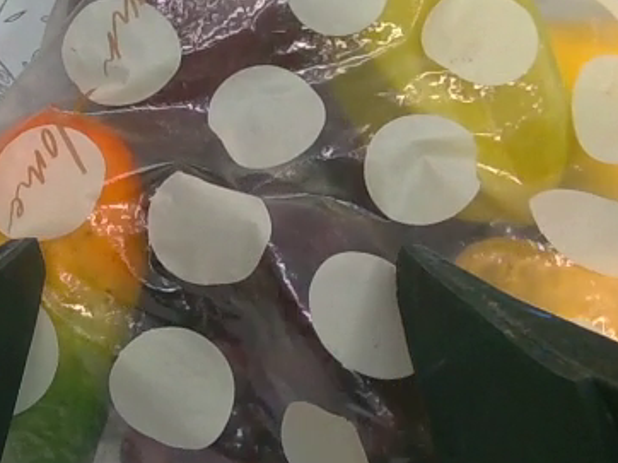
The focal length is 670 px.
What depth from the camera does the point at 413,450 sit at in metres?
0.15

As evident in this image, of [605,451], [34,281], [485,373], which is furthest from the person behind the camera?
[34,281]

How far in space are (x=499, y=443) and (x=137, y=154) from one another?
9.3 centimetres

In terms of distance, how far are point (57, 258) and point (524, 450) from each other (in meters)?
0.10

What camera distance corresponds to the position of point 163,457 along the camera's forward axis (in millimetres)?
146

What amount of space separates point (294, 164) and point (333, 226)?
0.02 metres

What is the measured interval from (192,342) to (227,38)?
72 mm

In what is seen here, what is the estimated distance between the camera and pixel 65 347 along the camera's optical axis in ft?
0.46

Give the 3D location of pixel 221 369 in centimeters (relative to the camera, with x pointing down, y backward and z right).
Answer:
(3.0, -14.7, -1.9)

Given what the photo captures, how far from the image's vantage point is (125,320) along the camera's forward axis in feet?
0.47

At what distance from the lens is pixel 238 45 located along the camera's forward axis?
0.523 ft

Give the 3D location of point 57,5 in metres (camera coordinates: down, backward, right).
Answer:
(-0.073, -0.203, -0.081)

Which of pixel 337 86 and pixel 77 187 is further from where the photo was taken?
pixel 337 86

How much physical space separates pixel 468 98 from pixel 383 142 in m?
0.03

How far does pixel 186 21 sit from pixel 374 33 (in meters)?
0.05

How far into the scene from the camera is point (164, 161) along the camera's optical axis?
14.9 centimetres

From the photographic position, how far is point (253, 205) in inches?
5.91

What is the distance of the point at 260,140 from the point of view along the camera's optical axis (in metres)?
0.16

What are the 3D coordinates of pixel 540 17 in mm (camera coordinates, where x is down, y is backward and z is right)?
(-57, -182, 61)

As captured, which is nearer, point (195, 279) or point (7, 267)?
point (7, 267)

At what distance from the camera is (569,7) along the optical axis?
0.19m

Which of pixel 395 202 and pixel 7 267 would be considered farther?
pixel 395 202

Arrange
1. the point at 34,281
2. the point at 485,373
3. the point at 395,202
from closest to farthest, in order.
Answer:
the point at 485,373 < the point at 34,281 < the point at 395,202
